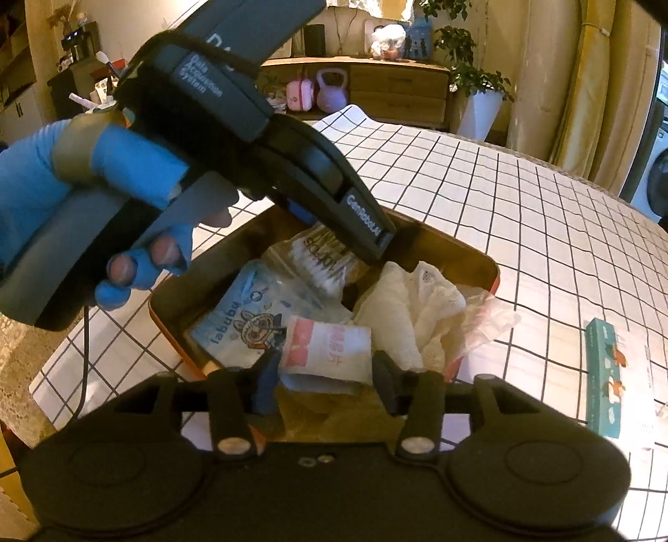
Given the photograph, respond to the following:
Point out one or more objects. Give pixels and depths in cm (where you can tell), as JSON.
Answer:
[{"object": "blue cartoon packet", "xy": [237, 325], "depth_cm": 22.3}, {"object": "white lace cloth", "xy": [413, 308]}, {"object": "tin", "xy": [488, 267], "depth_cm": 20.2}]

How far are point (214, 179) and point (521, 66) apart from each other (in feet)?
5.89

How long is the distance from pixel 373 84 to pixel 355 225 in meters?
1.55

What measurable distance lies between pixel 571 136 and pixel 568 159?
0.12 meters

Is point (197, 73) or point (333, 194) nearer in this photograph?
point (197, 73)

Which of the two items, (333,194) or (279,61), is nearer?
(333,194)

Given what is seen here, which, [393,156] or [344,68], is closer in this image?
[393,156]

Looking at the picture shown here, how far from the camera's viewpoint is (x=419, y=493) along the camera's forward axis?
0.04m

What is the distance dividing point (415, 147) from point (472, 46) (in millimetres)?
1383

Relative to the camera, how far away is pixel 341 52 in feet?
4.80

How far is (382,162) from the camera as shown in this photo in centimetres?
43.1

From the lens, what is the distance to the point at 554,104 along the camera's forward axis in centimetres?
104.6

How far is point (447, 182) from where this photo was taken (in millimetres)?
393

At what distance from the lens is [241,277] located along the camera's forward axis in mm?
249

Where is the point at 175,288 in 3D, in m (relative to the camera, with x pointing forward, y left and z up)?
(0.214, 0.114, -0.002)

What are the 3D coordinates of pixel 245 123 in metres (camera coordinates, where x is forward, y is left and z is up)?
(0.098, 0.030, 0.058)

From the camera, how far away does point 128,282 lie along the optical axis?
0.372 feet

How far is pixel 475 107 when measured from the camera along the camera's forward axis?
4.172 feet
